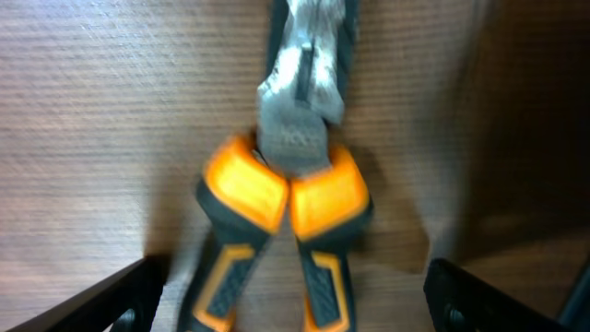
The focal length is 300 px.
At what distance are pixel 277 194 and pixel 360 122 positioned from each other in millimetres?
31

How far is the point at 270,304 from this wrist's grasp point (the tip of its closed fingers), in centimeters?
2.0

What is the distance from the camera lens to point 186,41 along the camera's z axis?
70 mm

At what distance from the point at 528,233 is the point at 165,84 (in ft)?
0.387

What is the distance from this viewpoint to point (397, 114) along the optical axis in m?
0.079

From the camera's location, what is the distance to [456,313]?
0.080 meters

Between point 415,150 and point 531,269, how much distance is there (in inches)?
2.60

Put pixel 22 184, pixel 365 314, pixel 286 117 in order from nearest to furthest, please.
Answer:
pixel 286 117 → pixel 22 184 → pixel 365 314

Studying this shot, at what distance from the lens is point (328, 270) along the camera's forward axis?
0.074 m

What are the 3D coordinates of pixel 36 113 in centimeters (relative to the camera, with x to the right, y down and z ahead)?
(-6.6, -1.4, 7.6)

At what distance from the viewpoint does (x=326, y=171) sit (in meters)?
0.066

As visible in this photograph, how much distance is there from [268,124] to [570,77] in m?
0.078

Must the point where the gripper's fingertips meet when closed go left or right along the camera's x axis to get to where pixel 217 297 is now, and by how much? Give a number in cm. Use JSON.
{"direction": "left", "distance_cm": 1.9}

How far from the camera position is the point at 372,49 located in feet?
0.235

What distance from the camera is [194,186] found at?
8.6 centimetres

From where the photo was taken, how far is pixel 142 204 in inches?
3.43

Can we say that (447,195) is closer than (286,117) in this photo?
No

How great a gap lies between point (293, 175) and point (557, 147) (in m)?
0.077

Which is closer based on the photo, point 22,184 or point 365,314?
point 22,184

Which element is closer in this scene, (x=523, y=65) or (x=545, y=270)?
(x=523, y=65)

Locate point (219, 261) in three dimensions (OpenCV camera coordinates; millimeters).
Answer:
(-19, 23, 73)

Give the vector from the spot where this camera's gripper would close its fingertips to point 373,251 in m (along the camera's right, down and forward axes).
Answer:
(0.026, -0.006, 0.002)

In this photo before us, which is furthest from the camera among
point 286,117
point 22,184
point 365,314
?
point 365,314

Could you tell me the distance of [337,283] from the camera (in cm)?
7.6

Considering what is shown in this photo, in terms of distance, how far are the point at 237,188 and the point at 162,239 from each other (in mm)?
43

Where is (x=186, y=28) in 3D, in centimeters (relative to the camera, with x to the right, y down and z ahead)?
(-2.5, -3.2, 6.9)

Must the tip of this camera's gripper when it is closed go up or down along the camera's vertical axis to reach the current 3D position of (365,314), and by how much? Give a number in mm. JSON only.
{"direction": "down", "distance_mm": 20}
